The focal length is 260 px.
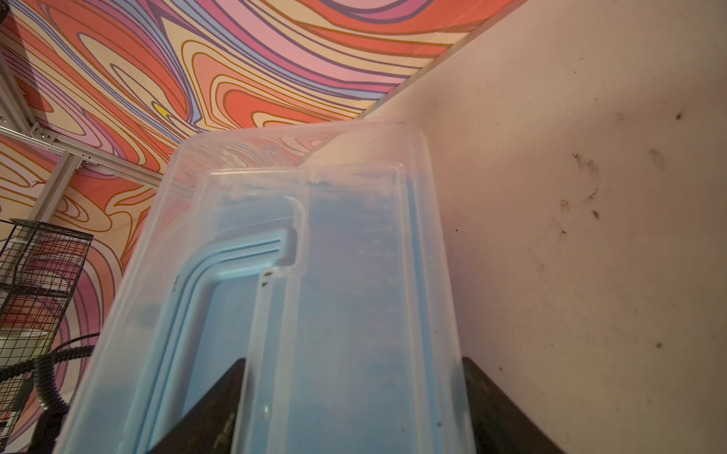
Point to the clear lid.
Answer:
(354, 220)

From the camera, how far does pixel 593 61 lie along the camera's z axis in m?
0.17

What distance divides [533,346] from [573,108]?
0.14 metres

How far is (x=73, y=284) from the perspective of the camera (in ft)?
1.73

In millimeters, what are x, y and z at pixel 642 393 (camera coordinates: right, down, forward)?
(119, 66, 117)

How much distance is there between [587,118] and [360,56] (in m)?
0.26

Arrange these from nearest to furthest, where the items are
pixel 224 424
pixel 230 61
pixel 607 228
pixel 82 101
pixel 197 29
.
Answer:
pixel 224 424 → pixel 607 228 → pixel 197 29 → pixel 230 61 → pixel 82 101

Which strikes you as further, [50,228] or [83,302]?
[83,302]

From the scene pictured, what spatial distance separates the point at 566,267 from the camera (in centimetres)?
14.9

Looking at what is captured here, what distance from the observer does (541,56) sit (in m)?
0.20

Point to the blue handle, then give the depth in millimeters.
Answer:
[219,260], 122 millimeters

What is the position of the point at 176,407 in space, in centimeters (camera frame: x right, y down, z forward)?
(-7.3, 6.6, 9.6)

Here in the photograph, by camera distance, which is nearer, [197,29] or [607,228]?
[607,228]

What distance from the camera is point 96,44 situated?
0.36 metres

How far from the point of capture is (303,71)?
35.7 cm

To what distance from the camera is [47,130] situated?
0.55m

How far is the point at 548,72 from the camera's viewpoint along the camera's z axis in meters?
0.19

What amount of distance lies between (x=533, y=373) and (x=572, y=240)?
7.2cm

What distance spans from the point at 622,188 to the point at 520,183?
0.05m
